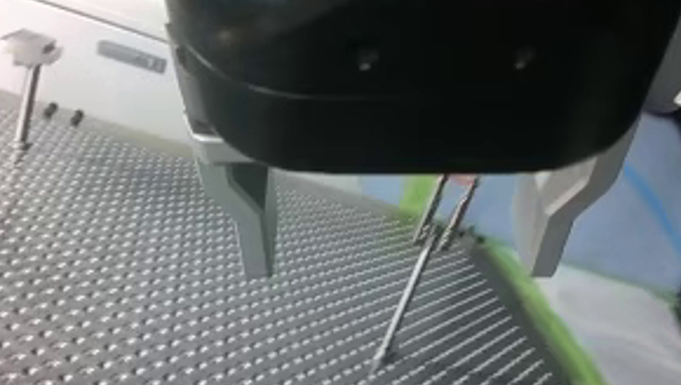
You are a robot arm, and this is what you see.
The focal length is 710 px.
What's the distance to the clip post at column 414, row 285 from the camera position? [mm] 553
Depth estimate for the point at column 217, row 257, please. [mm] 637
From this vantage point, how far off is the point at column 482, row 289? [mm] 787
What distance separates the point at column 477, row 254 from the clip post at column 414, row 285? [mm] 362
